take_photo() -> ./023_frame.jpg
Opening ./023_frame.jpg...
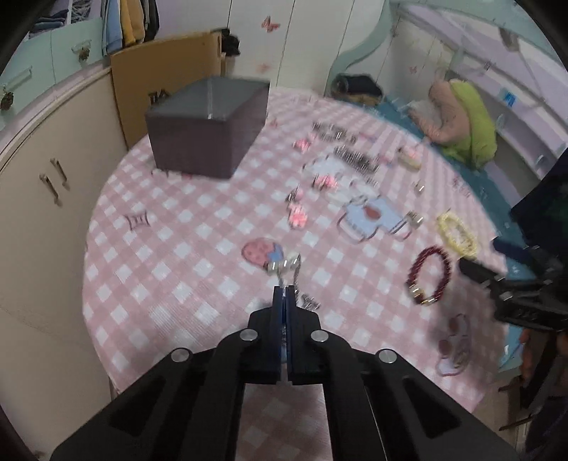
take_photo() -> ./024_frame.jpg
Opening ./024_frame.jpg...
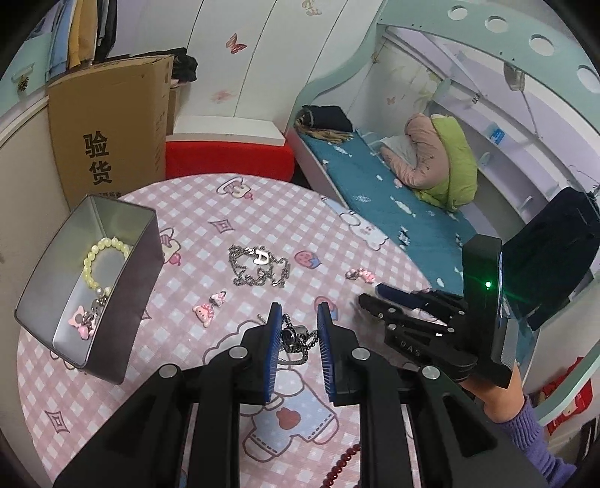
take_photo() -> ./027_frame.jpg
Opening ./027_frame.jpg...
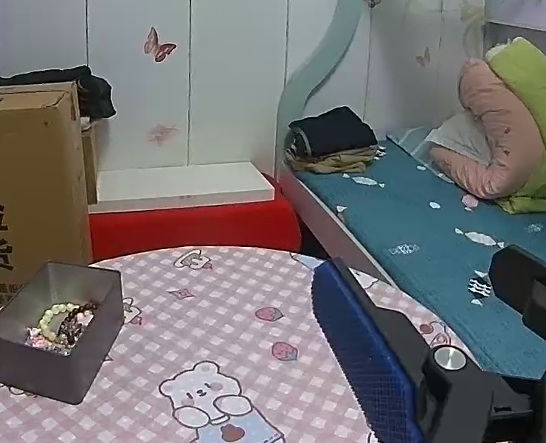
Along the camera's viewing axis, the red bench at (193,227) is 157 centimeters out.
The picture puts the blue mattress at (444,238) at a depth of 132 centimeters.
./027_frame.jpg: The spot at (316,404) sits 42 centimeters from the camera.
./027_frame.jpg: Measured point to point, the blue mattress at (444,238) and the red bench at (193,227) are 84 centimeters apart.
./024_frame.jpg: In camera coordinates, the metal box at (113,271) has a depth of 18 centimeters.
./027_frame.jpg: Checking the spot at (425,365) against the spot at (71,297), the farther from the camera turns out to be the spot at (71,297).
